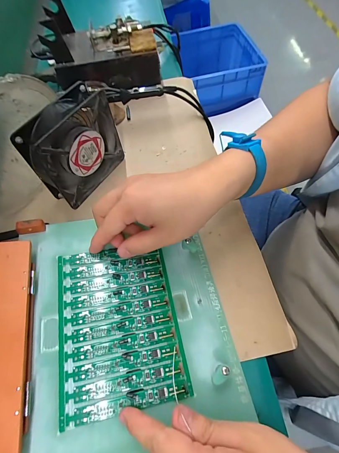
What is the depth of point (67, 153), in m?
0.324
